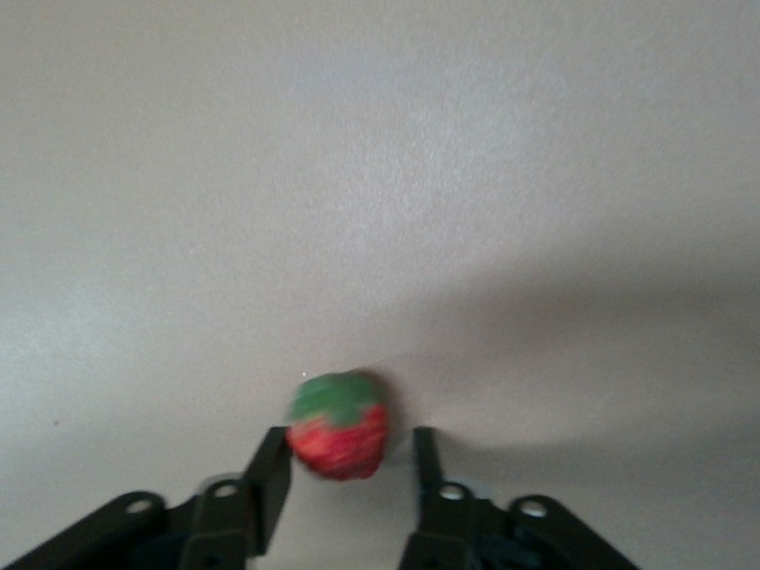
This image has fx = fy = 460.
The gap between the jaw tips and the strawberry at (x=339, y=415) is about 2.9 centimeters.
